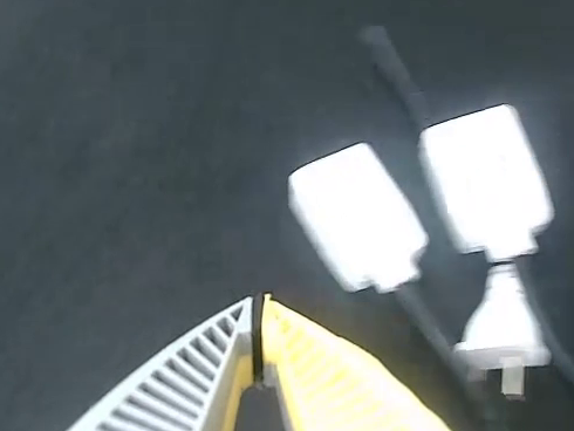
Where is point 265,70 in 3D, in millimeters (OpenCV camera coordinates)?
(-10, -69, 254)

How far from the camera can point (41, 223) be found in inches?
8.55

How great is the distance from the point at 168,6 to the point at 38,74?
0.07m

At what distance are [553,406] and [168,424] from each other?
0.15 m

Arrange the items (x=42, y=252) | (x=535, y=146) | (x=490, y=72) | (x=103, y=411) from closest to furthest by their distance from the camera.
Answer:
1. (x=103, y=411)
2. (x=42, y=252)
3. (x=535, y=146)
4. (x=490, y=72)

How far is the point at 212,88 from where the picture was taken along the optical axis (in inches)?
9.81

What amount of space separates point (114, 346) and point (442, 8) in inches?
8.73

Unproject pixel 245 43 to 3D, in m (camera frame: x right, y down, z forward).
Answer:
(-0.020, -0.084, 0.262)

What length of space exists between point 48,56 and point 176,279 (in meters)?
0.14

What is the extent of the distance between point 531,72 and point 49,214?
0.22 m

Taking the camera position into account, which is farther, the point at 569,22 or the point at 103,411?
the point at 569,22

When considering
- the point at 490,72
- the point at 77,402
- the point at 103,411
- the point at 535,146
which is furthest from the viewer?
the point at 490,72

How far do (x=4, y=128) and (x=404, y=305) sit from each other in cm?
19.0

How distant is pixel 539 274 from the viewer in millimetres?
204

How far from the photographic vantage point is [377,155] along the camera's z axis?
0.23 meters

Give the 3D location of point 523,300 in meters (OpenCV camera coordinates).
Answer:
(0.084, 0.030, 0.191)

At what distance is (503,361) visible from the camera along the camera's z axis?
7.00 inches

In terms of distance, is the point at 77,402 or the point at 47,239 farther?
the point at 47,239

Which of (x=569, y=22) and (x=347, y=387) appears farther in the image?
(x=569, y=22)

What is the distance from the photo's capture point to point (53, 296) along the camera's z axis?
0.20 metres

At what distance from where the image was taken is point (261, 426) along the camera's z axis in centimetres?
17.9

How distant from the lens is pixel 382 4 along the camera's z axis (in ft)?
0.90

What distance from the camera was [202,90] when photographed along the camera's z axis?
0.25 metres
